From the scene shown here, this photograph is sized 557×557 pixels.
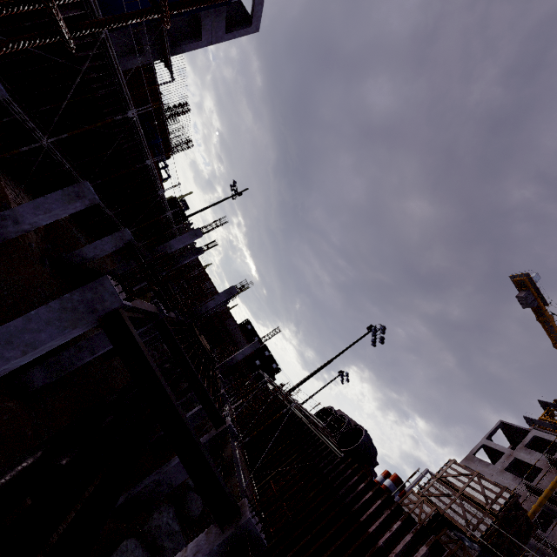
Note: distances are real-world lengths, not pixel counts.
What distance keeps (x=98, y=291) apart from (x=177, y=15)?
1770 centimetres

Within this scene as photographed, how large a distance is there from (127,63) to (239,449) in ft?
80.3

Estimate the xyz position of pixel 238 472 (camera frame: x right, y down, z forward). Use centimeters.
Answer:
(-101, 496, 713)

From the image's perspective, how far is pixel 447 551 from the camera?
6.82 metres

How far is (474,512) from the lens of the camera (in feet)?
24.8

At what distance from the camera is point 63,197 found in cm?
966

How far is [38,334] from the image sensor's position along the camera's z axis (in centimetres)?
464

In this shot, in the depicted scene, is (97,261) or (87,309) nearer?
(87,309)

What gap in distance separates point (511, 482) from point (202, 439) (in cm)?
3860

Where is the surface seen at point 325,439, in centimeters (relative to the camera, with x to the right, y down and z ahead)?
(230, 798, 1377)

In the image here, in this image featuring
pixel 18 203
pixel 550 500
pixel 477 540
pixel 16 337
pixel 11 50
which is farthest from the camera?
pixel 550 500

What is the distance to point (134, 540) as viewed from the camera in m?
7.26

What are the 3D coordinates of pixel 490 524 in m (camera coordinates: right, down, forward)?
(5.83, 6.77, 7.67)

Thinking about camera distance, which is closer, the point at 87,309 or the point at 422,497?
the point at 87,309

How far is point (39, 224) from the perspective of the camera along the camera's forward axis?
9789 millimetres

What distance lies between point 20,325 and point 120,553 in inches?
247

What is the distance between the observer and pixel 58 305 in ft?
15.7

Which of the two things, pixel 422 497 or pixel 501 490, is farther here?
pixel 422 497

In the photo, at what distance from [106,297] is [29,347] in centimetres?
137

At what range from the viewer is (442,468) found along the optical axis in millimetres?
9930

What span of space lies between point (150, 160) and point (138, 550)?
17569mm

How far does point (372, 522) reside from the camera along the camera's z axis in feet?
28.4

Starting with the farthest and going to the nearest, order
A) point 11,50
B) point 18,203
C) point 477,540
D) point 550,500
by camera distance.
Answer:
point 550,500 → point 18,203 → point 477,540 → point 11,50
